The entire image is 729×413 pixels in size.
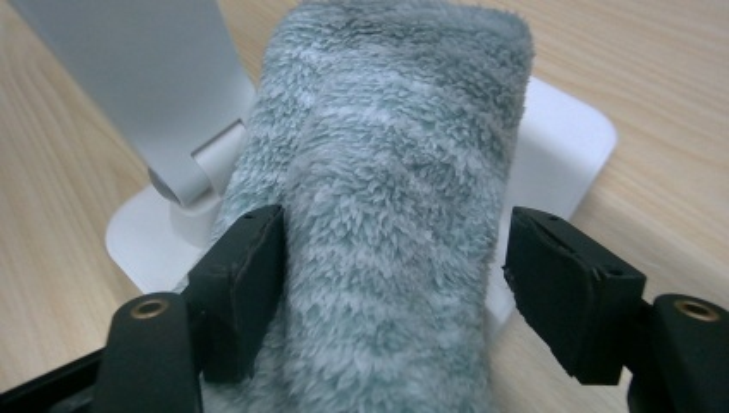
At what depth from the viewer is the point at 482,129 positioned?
9.0 centimetres

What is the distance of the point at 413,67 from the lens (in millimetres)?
90

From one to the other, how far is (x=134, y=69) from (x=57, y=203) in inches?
4.04

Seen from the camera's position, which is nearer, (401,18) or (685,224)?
(401,18)

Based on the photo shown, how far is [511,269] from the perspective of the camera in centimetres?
9.2

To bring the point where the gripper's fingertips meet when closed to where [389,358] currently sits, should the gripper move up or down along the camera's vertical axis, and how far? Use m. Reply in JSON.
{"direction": "down", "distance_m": 0.020}

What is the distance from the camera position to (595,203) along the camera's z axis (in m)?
0.15

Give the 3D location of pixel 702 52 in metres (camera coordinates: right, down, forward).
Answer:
(0.183, -0.084, 0.200)

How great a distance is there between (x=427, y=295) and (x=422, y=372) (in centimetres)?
1.6

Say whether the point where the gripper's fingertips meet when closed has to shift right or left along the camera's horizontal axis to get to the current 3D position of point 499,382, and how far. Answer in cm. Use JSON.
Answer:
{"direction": "right", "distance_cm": 3.3}

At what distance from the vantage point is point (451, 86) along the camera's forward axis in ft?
0.29

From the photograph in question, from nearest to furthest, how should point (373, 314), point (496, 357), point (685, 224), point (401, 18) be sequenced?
point (373, 314)
point (401, 18)
point (496, 357)
point (685, 224)

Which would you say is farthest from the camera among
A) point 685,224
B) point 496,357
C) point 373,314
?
point 685,224

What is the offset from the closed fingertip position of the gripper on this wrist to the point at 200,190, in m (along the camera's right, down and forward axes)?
(-0.059, -0.014, 0.001)

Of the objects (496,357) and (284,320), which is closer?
(284,320)

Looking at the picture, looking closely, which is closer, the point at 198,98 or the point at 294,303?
the point at 294,303

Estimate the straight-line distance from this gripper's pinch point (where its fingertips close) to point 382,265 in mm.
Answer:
38

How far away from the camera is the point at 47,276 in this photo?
13.6cm

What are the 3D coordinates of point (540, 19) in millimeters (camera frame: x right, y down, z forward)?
(104, -110, 217)

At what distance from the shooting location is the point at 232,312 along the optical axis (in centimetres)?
6.3

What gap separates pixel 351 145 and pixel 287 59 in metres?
0.03

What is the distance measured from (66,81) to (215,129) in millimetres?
142

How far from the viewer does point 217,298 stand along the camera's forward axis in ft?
0.20

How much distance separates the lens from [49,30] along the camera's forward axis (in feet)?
0.23

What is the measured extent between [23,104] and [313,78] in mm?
178

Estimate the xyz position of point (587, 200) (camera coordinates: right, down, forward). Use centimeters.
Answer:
(9.0, -0.3, 15.0)
